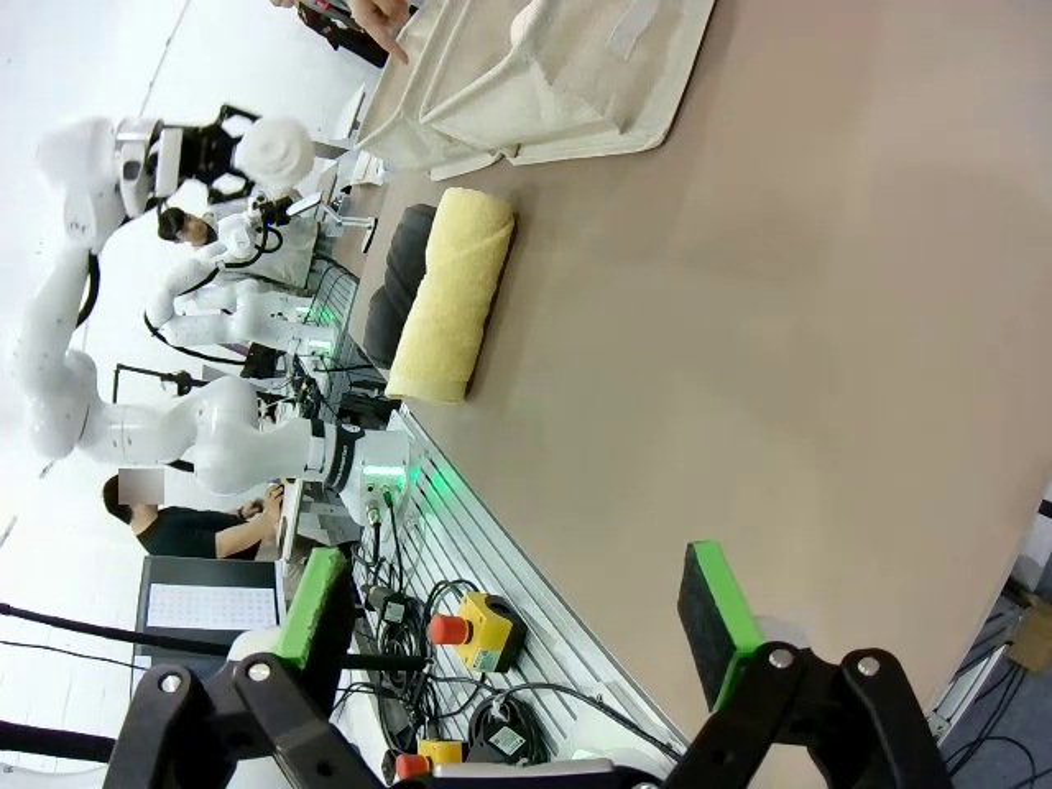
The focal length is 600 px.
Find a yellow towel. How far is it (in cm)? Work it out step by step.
Pixel: (449, 291)
Opposite edges: (423, 398), (483, 193)
Span in pixels = √((483 - 423)² + (398 - 193)²) = 214 px
Physical span ≈ 20.8 cm
Depth = focal length · physical span / span in pixels = 600 · 20.8 / 214 = 58.3 cm
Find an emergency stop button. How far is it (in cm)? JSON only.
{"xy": [459, 630], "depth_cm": 66.7}
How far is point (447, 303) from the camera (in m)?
0.560
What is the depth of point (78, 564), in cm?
340.0
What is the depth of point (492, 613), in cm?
68.7
